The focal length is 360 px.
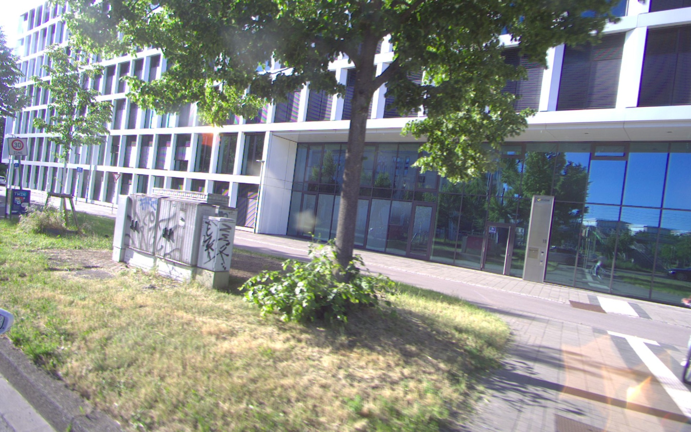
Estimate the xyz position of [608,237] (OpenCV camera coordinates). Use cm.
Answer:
(1124, 50, 1530)

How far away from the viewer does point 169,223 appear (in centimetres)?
655

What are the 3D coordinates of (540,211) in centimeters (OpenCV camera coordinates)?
(861, -59, 1584)

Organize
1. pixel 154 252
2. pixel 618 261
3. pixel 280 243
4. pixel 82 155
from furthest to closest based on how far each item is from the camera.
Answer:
1. pixel 82 155
2. pixel 280 243
3. pixel 618 261
4. pixel 154 252

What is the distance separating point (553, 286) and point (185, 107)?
15.8 m

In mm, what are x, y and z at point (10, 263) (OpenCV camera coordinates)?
(-5659, 611, 5965)

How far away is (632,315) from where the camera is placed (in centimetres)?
1084

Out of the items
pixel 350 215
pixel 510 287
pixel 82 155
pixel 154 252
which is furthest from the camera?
pixel 82 155

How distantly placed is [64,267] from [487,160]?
770cm

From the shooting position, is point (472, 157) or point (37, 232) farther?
point (37, 232)

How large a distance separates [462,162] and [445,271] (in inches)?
397

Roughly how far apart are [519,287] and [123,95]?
13798 millimetres

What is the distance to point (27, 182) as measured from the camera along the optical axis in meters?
46.5

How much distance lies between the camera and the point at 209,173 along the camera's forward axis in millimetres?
26213

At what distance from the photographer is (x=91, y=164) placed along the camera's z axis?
119 feet

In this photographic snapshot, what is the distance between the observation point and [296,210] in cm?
2577

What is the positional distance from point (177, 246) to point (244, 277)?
200 centimetres

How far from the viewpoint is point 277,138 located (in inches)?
931

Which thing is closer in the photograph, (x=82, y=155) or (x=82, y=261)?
(x=82, y=261)

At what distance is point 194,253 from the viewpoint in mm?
6226

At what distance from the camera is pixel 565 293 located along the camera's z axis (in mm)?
13593

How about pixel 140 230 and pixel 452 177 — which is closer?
pixel 452 177

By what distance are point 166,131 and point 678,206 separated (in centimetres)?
3278
